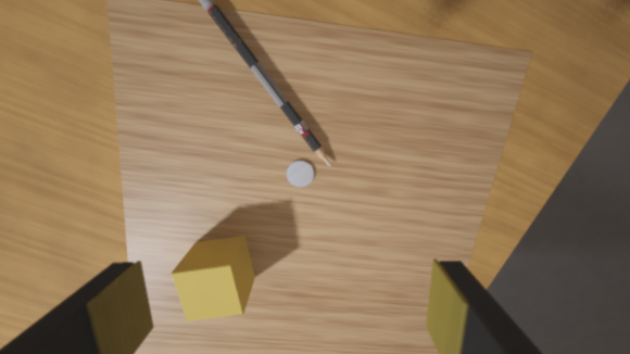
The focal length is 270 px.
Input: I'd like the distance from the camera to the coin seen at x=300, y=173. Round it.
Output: Somewhere near 8 inches.
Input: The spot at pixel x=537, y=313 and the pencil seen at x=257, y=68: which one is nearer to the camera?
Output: I'd say the pencil seen at x=257, y=68.
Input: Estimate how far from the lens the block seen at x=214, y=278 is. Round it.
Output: The depth is 7 inches.
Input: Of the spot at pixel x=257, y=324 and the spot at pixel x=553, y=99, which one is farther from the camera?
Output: The spot at pixel x=257, y=324 is the farther one.
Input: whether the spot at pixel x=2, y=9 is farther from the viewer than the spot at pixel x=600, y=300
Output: no
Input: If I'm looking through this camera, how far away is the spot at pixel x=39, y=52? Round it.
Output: Depth: 7 inches.
